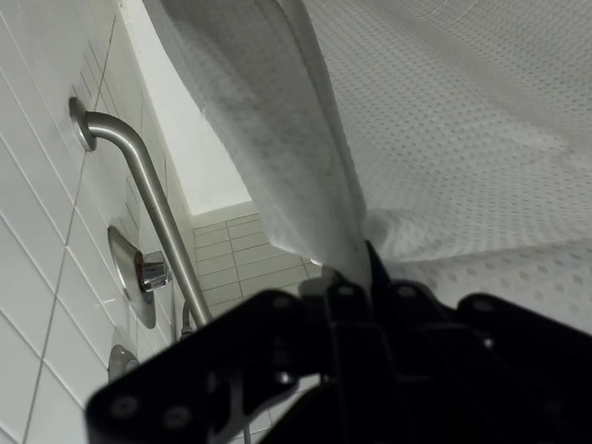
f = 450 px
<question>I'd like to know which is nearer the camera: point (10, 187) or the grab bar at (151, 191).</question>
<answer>point (10, 187)</answer>
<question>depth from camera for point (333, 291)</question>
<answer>approx. 127 mm</answer>
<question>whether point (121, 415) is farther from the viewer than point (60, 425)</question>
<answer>no</answer>
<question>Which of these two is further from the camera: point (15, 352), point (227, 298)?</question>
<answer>point (227, 298)</answer>
